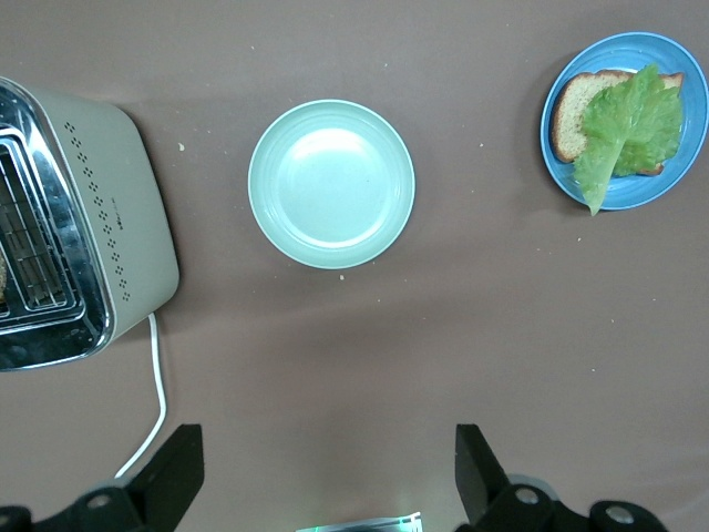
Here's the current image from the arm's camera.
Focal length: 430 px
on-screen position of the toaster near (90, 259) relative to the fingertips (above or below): Above.
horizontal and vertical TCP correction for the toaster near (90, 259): Left 223 millimetres and up 53 millimetres.
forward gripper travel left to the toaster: 211 millimetres.
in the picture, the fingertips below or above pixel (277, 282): Below.
